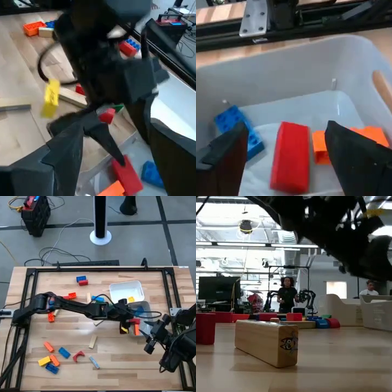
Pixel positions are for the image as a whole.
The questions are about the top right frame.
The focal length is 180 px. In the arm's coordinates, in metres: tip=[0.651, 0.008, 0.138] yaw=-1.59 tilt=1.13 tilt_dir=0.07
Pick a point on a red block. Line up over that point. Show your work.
Red block: at (289, 158)
Going straight down, the gripper lands at: (295, 173)
Offset right in the picture ≈ -0.004 m
Offset up in the picture ≈ 0.013 m
Picture right, in the arm's axes = (cos(yaw), sin(yaw)) = (cos(-1.59), sin(-1.59)) = (-0.019, -1.000)
Picture up, in the arm's axes = (-sin(yaw), cos(yaw)) = (1.000, -0.019)
Move = offset right * picture right + offset up * picture up = -0.004 * (-0.019, -1.000) + 0.013 * (1.000, -0.019) = (0.013, 0.004) m
Goal = tip + move = (0.651, 0.008) + (0.013, 0.004) = (0.664, 0.012) m
Length of the move = sqrt(0.013^2 + 0.004^2) = 0.014 m
Already lined up (within 0.02 m)? 0.014 < 0.02, so yes
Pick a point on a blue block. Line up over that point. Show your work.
Blue block: at (230, 117)
Going straight down, the gripper lands at: (295, 173)
Offset right in the picture ≈ -0.071 m
Offset up in the picture ≈ 0.072 m
Picture right, in the arm's axes = (cos(yaw), sin(yaw)) = (cos(-1.59), sin(-1.59)) = (-0.019, -1.000)
Picture up, in the arm's axes = (-sin(yaw), cos(yaw)) = (1.000, -0.019)
Move = offset right * picture right + offset up * picture up = -0.071 * (-0.019, -1.000) + 0.072 * (1.000, -0.019) = (0.073, 0.070) m
Goal = tip + move = (0.651, 0.008) + (0.073, 0.070) = (0.724, 0.078) m
Length of the move = sqrt(0.073^2 + 0.070^2) = 0.101 m
Already lined up (within 0.02 m)? 0.101 >= 0.02, so no
